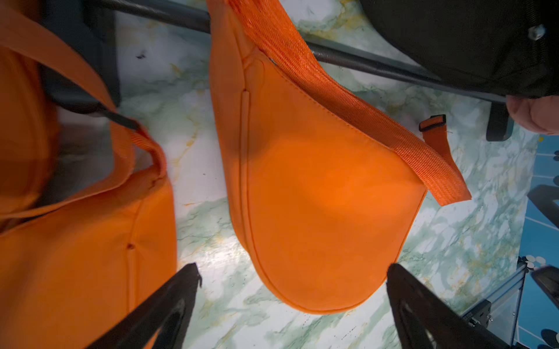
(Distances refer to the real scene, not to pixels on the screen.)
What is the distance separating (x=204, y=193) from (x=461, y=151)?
41.5cm

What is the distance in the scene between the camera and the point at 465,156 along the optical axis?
35.2 centimetres

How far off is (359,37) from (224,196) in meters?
0.215

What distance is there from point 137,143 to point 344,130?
14.9 cm

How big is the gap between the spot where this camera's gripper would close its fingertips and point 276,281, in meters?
0.076

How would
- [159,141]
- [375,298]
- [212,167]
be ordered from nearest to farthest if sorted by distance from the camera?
1. [159,141]
2. [212,167]
3. [375,298]

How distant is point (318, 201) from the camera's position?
16.8 centimetres

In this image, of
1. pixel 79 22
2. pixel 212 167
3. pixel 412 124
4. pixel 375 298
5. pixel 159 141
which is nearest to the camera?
pixel 79 22

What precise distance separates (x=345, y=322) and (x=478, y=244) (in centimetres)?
36.6

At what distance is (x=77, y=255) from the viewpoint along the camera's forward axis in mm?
118

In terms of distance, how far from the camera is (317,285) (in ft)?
0.581

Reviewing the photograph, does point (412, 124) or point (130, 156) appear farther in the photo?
point (412, 124)

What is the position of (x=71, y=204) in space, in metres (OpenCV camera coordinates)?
(-0.126, 0.022, 0.113)

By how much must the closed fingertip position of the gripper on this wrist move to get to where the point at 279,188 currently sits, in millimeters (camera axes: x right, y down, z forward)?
(-7, -33, 59)

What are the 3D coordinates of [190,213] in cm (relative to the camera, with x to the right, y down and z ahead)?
(-8.6, 4.0, 17.1)

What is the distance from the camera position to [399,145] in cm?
17.2

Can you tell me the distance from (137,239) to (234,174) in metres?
0.077

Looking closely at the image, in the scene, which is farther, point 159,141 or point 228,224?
point 228,224

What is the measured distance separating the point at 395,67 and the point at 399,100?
4.2 centimetres

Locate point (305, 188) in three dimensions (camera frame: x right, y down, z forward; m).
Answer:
(0.014, 0.019, 0.162)

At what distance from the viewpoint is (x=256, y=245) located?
0.149m

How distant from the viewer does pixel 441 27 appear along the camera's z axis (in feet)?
0.663

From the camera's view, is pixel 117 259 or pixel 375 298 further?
pixel 375 298

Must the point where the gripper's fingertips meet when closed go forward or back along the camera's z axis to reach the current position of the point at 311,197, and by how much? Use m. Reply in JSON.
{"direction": "forward", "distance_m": 0.070}

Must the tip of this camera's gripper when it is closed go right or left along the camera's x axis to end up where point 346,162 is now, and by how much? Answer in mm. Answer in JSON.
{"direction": "right", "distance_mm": 49}

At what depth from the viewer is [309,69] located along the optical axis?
0.160m

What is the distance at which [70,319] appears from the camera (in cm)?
12.4
